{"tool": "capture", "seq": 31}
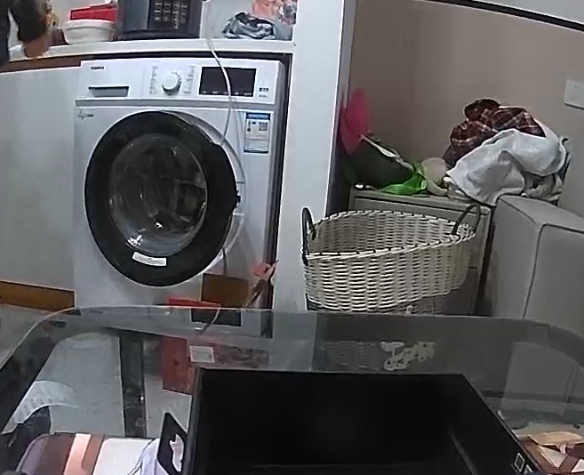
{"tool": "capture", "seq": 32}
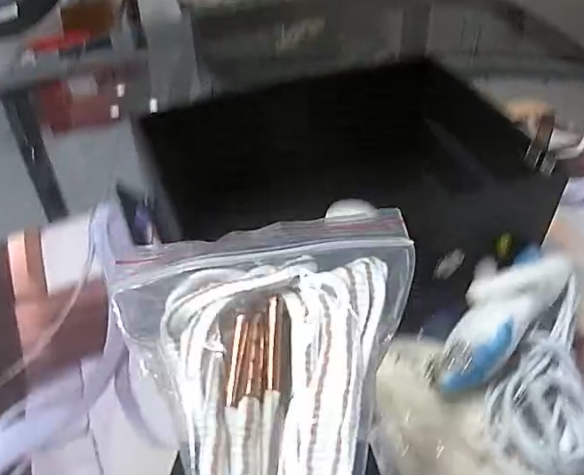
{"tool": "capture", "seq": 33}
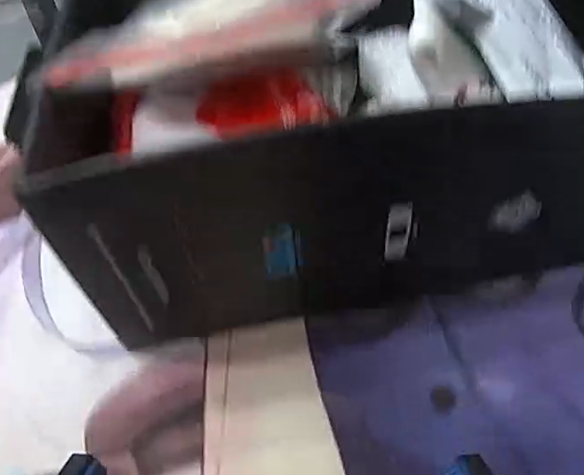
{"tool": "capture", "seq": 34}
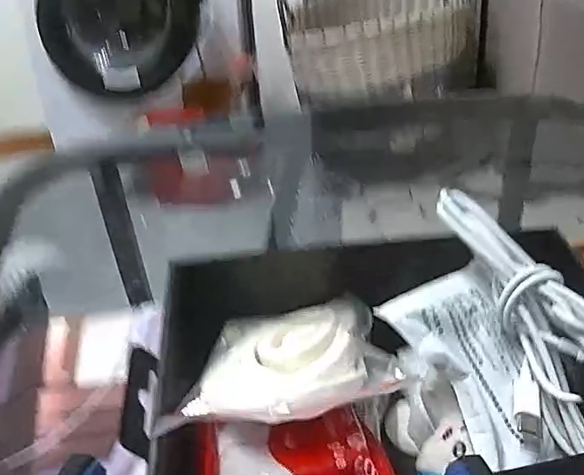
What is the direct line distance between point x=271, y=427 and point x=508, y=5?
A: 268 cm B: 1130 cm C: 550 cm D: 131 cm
D: 131 cm
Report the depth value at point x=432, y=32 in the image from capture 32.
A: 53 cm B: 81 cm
A: 53 cm
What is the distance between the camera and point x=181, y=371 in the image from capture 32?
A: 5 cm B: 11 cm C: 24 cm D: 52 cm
B: 11 cm
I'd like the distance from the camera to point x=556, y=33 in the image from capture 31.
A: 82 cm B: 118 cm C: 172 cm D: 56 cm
C: 172 cm
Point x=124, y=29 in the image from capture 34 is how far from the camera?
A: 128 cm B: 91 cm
A: 128 cm
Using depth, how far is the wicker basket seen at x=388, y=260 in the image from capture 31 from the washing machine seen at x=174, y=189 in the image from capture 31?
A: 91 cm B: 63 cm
B: 63 cm
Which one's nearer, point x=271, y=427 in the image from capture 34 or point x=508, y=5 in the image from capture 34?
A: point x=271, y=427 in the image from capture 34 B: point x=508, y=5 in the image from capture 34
A: point x=271, y=427 in the image from capture 34
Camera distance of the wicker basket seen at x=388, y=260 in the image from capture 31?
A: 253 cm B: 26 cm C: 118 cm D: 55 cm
C: 118 cm
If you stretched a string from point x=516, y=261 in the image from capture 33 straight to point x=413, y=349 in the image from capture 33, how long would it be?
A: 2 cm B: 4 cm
B: 4 cm
